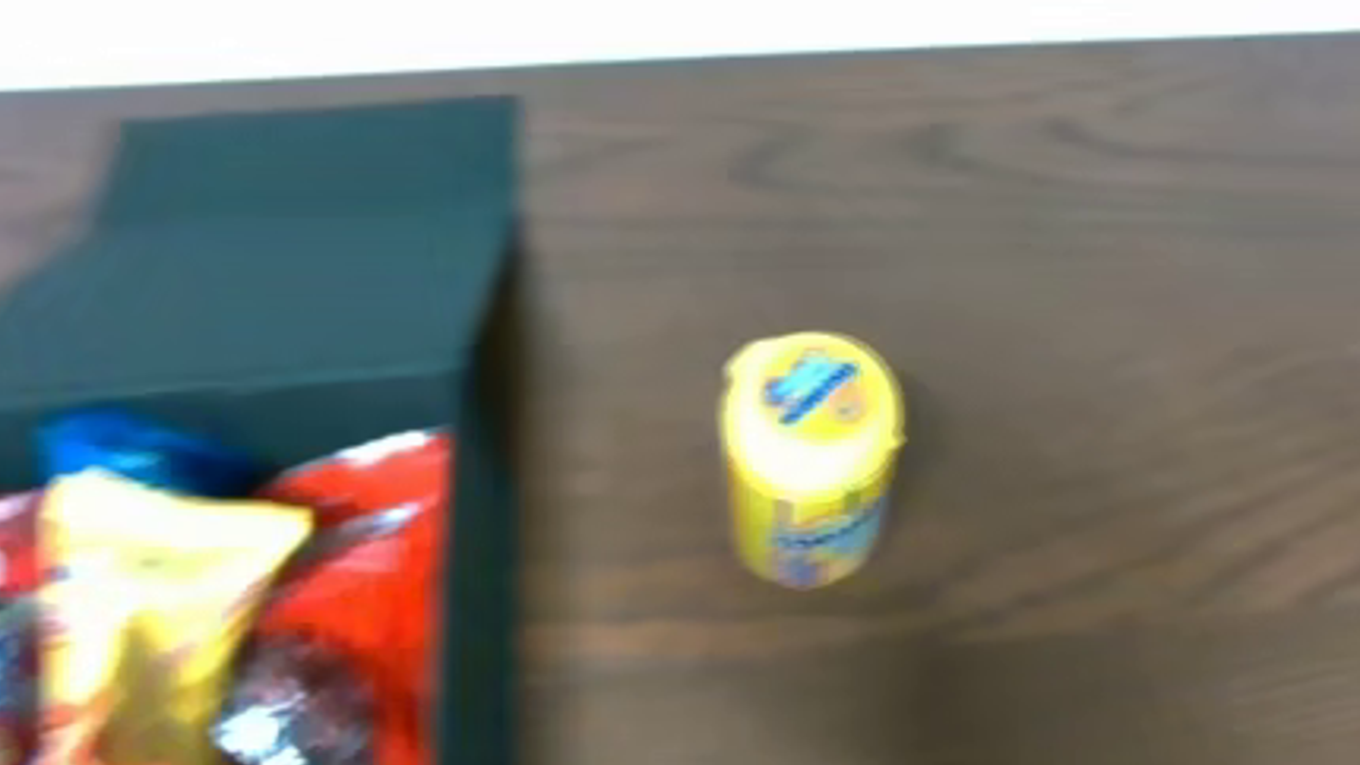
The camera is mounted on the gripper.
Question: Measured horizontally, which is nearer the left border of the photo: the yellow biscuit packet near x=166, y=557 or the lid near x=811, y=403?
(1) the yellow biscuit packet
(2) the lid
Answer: 1

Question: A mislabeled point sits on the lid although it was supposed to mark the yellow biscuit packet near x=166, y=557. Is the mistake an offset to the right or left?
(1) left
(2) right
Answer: 2

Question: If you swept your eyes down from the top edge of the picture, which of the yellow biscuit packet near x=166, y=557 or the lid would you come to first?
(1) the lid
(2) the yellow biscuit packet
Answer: 1

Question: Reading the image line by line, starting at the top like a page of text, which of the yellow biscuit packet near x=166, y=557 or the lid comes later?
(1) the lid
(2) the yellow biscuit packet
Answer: 2

